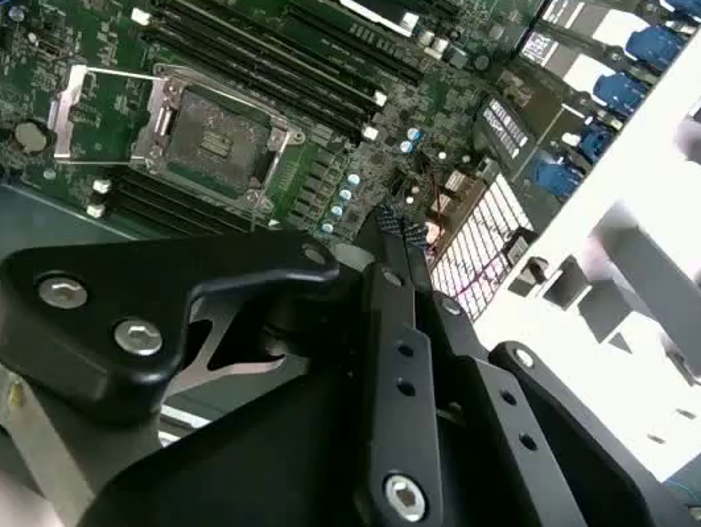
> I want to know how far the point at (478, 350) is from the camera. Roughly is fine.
About 11 cm from the camera.
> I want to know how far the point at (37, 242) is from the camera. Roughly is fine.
About 33 cm from the camera.
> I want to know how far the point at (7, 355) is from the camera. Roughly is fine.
About 7 cm from the camera.
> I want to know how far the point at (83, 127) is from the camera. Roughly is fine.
About 35 cm from the camera.
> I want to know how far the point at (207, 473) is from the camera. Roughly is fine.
About 6 cm from the camera.
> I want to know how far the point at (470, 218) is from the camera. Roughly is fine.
About 33 cm from the camera.
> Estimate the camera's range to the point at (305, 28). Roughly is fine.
Approximately 31 cm.
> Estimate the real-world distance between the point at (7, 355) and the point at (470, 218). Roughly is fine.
Roughly 29 cm in a straight line.
